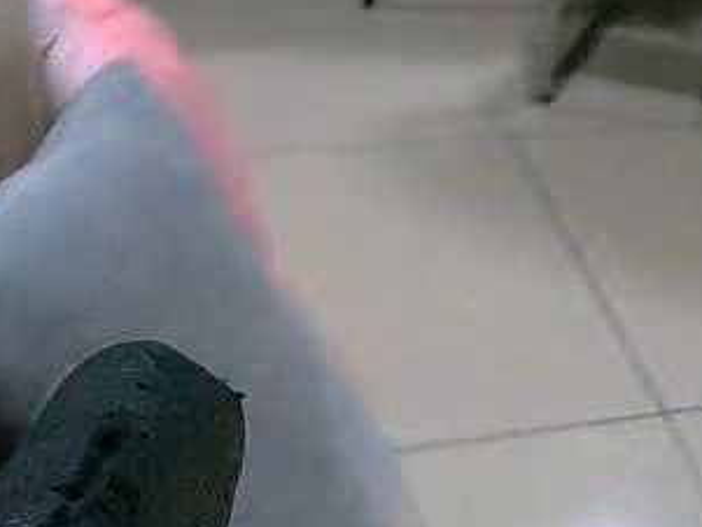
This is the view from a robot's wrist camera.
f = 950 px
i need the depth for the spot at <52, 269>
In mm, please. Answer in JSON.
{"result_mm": 512}
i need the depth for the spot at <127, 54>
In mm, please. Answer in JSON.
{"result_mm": 725}
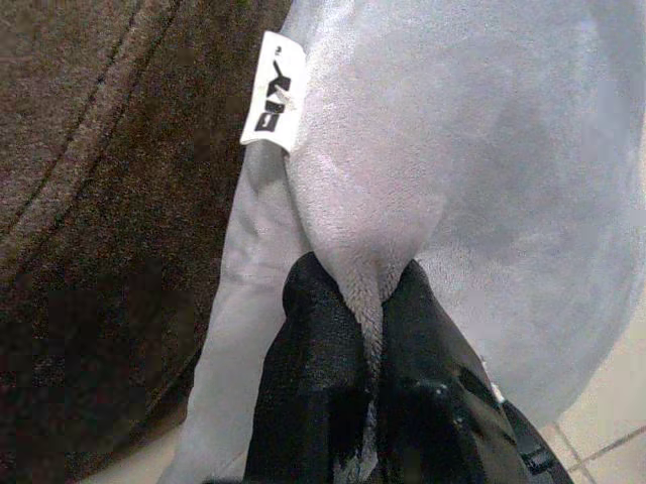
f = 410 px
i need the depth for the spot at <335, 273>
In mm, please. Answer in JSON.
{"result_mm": 71}
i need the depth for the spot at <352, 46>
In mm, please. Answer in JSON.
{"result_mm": 86}
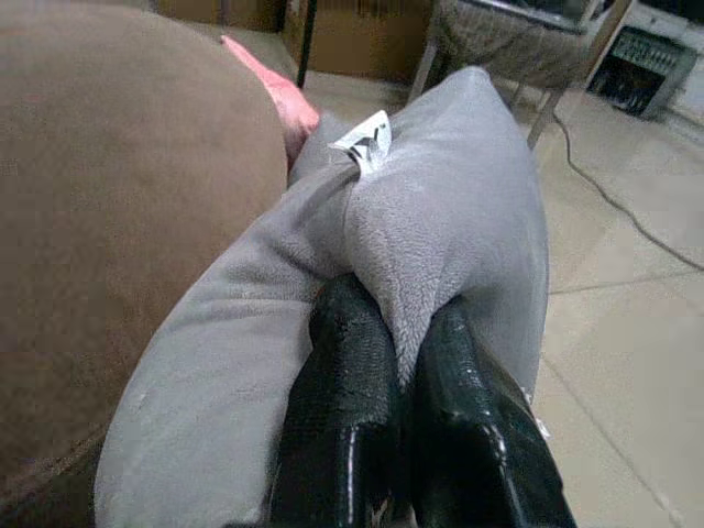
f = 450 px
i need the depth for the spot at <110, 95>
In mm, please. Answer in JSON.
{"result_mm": 329}
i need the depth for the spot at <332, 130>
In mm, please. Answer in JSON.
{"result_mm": 536}
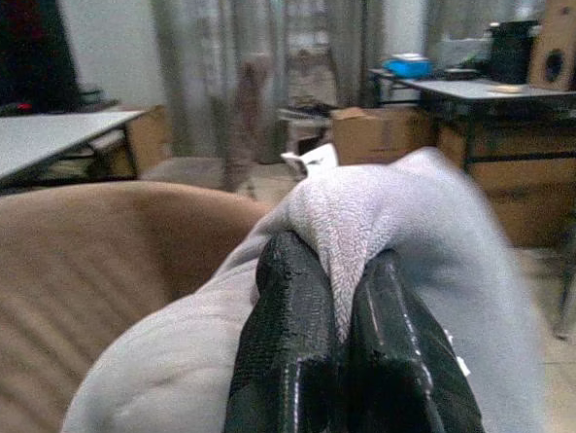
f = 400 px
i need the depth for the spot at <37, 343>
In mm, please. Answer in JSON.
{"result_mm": 512}
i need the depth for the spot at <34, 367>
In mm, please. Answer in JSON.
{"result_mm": 496}
